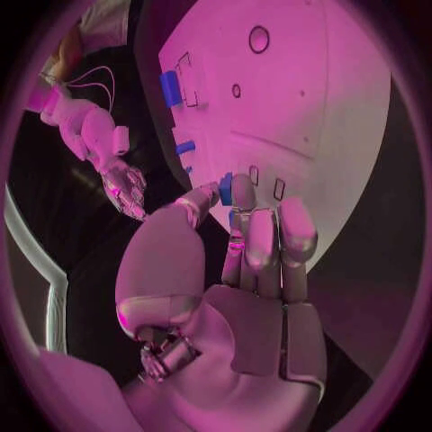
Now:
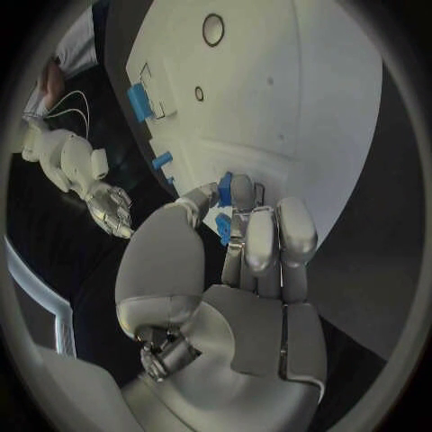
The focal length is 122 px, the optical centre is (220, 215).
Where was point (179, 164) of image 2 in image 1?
[201, 154]
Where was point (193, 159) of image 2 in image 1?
[217, 151]
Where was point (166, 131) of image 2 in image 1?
[193, 121]
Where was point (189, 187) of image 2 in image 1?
[206, 179]
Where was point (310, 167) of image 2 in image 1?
[326, 170]
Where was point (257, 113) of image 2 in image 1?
[288, 117]
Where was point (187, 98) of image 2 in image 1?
[223, 93]
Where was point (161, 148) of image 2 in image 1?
[185, 135]
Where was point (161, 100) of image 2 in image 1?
[196, 89]
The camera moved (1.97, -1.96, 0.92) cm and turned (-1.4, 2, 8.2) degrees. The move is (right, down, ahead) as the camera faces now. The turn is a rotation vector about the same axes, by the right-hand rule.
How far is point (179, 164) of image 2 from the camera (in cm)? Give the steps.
Same point in image 1: (201, 154)
Lens distortion: too large to triangulate
Depth by eye ≈ 23.6 cm
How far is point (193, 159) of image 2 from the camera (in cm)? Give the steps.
Same point in image 1: (217, 151)
Lens distortion: too large to triangulate
Depth by eye ≈ 19.3 cm
